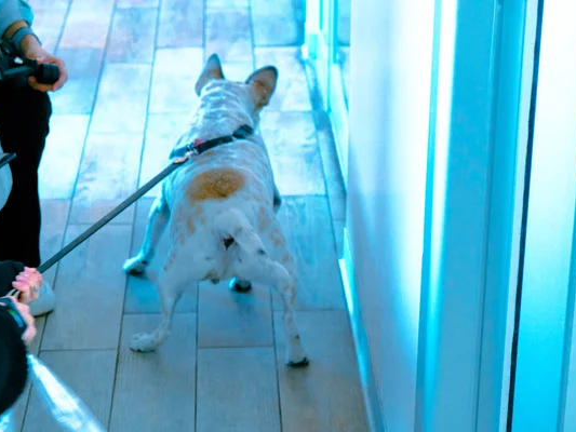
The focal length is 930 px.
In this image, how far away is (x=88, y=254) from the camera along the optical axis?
2.91m

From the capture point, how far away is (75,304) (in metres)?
2.66

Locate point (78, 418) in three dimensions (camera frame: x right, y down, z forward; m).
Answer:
(-0.35, 0.33, 1.53)

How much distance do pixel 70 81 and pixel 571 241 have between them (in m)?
3.45

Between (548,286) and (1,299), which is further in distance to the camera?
(1,299)

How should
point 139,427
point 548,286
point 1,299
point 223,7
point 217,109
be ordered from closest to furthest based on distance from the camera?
1. point 548,286
2. point 1,299
3. point 139,427
4. point 217,109
5. point 223,7

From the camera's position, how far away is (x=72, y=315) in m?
2.60

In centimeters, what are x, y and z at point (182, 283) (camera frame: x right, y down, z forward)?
(-26, 16, 226)

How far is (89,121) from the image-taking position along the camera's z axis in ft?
12.5

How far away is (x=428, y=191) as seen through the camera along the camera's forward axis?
1.47m

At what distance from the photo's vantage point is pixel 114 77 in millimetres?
4250

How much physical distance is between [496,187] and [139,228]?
186cm

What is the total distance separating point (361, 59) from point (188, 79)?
81.6 inches

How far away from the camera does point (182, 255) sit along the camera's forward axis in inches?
86.6

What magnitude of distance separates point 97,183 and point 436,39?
84.9 inches

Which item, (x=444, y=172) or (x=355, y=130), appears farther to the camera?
(x=355, y=130)

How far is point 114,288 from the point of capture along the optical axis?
2.73 metres

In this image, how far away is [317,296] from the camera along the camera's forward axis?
8.82ft

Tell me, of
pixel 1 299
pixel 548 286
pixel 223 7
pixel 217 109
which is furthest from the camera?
pixel 223 7

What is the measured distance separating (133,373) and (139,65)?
2.34 metres

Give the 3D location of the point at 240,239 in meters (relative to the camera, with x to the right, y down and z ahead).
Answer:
(-0.11, 0.05, 2.15)

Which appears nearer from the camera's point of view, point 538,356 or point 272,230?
point 538,356

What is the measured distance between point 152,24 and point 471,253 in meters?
3.83
